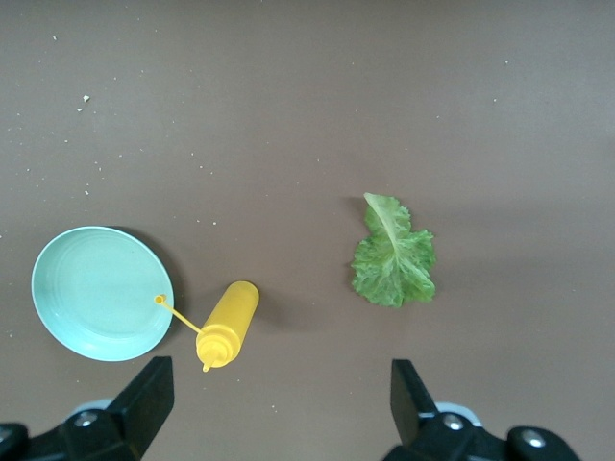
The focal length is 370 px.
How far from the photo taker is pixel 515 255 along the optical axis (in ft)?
1.663

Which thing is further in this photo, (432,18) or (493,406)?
(493,406)

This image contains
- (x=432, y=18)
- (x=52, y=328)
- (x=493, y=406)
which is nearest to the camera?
(x=432, y=18)

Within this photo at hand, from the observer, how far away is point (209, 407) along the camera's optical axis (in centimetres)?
57.3

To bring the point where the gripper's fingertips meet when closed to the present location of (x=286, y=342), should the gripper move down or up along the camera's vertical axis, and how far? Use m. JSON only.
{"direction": "down", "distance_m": 0.102}

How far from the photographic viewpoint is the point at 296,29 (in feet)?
1.488

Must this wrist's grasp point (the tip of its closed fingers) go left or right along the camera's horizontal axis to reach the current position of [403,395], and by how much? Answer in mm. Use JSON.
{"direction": "right", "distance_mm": 43}

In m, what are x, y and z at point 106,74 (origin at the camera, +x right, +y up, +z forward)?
(-0.261, 0.202, 0.471)

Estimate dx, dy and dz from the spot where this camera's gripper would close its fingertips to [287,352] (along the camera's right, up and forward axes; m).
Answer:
(-0.022, -0.119, 0.385)

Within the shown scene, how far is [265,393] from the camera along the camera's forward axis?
0.564 meters

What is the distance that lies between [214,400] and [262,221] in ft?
0.964

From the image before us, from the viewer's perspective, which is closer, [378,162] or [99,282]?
[378,162]

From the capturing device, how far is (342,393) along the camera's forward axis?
1.837 feet

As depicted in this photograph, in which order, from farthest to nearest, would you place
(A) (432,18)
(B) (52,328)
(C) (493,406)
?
(C) (493,406) > (B) (52,328) > (A) (432,18)

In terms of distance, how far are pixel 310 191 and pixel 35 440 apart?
1.363ft

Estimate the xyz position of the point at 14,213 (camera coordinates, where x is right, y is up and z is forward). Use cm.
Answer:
(-41.2, 2.6, 51.4)

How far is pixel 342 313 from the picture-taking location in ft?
1.748

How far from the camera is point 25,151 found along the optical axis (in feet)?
1.623

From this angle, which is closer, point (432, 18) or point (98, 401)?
point (432, 18)

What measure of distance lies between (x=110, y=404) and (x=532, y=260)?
53.9 centimetres

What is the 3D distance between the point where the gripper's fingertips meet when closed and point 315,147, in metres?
0.363

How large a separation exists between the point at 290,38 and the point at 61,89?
0.303m

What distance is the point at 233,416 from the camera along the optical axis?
575 mm

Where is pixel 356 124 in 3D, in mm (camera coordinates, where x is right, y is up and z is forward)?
(59, 138, 476)

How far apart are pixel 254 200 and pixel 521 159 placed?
35.4 centimetres

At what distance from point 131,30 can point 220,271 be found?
0.329 metres

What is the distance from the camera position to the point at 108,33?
0.460 meters
